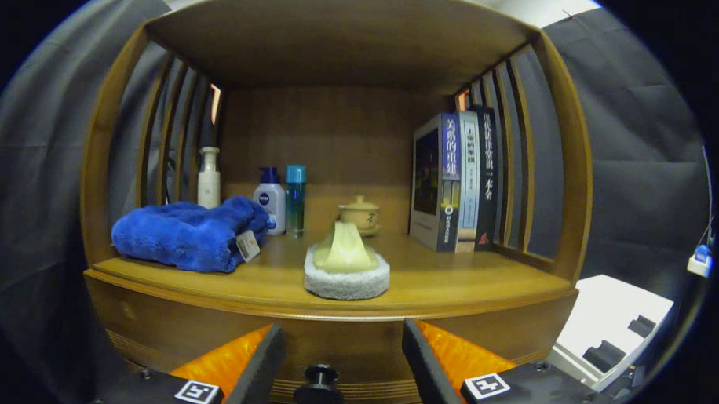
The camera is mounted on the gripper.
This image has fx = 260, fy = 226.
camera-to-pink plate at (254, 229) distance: Pink plate not visible.
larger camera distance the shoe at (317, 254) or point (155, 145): Not found.
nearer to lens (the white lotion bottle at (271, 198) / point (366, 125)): The white lotion bottle at (271, 198).
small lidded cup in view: YES.
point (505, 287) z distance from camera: 22cm.
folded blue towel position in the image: (189, 234)
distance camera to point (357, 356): 17cm.
